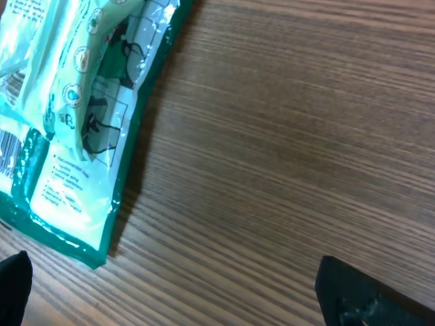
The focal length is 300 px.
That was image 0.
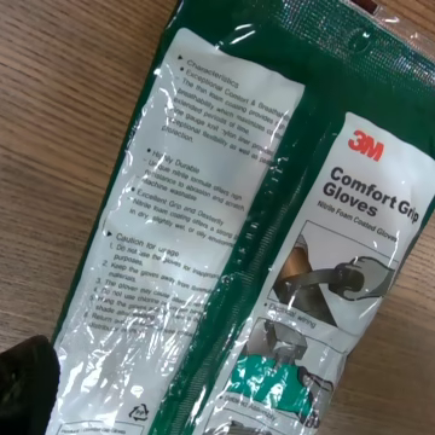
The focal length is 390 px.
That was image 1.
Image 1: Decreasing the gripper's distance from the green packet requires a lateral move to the right.
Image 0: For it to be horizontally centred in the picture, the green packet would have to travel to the right.
